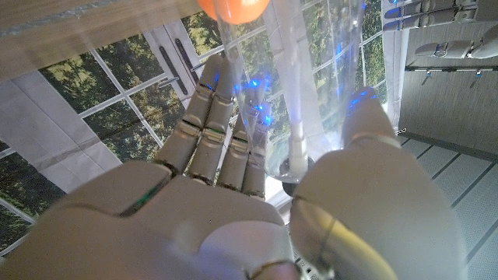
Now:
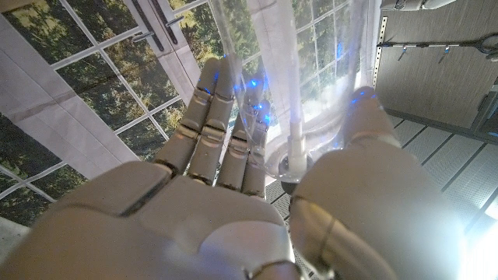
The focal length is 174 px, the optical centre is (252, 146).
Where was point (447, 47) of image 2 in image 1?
[478, 71]
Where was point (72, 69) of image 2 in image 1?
[98, 116]
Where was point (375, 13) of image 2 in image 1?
[403, 45]
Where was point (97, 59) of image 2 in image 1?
[123, 106]
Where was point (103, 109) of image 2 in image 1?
[125, 153]
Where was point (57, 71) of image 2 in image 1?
[84, 119]
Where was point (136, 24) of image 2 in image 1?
[162, 71]
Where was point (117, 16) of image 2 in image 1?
[144, 65]
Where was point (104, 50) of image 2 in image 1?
[130, 96]
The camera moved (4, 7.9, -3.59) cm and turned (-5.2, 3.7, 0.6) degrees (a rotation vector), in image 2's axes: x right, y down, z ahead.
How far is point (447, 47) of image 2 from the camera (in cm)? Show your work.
In image 1: (478, 71)
Lens distortion: small, but non-square pixels can throw off triangulation
Estimated depth ≈ 138.3 cm
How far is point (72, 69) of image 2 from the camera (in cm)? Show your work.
In image 1: (98, 116)
Lens distortion: small, but non-square pixels can throw off triangulation
Estimated depth ≈ 45.4 cm
